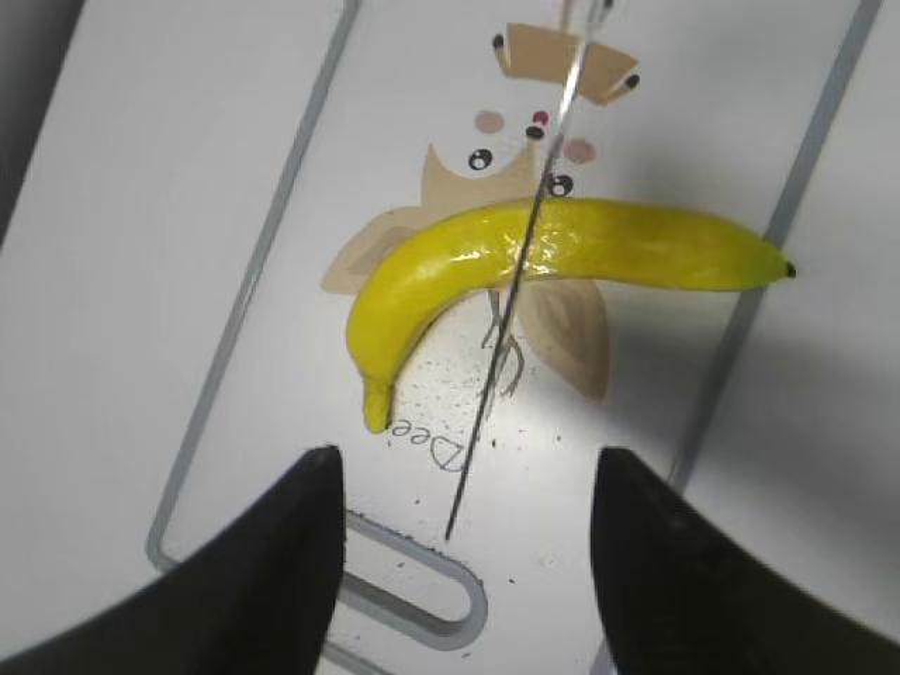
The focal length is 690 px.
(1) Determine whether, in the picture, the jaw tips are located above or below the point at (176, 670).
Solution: above
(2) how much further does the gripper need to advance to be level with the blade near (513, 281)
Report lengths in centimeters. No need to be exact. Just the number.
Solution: 17
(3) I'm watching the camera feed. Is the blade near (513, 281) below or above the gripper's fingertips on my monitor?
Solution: above
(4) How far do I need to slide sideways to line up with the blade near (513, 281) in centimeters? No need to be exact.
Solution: right 2
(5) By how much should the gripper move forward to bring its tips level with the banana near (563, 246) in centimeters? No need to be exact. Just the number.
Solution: 16
